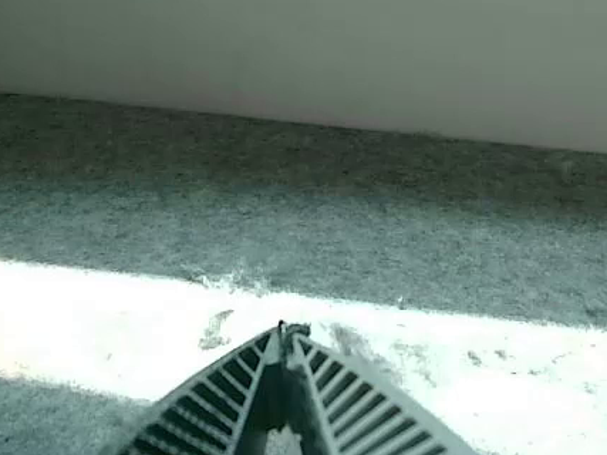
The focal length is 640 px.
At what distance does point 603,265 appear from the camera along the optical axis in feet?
1.142

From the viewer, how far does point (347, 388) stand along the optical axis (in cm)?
10.9

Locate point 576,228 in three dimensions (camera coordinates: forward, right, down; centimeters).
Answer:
(37.5, 16.1, 0.0)

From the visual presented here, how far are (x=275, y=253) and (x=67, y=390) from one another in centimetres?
12.5

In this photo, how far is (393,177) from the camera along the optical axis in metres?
0.414

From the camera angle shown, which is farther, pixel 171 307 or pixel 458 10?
pixel 458 10

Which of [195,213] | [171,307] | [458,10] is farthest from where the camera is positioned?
[458,10]

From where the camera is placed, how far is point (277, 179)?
0.404m

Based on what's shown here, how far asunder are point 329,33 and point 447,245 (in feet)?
0.567

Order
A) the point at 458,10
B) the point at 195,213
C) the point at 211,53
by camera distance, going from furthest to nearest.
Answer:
the point at 211,53 > the point at 458,10 > the point at 195,213

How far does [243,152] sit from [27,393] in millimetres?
217

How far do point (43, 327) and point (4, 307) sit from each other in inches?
0.95

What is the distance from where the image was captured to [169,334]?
0.291 metres

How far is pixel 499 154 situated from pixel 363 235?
0.146 metres

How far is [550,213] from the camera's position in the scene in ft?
1.270

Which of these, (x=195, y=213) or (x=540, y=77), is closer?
(x=195, y=213)

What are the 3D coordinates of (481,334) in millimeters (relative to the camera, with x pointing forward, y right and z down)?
(300, 84, 51)

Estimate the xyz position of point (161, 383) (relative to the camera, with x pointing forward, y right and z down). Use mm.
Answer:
(268, -59, 65)

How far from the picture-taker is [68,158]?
1.356 ft

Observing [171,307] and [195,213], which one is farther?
[195,213]

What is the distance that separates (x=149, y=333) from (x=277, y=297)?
0.063 m

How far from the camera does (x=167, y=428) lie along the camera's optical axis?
3.87 inches

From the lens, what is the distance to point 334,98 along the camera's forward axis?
460 mm
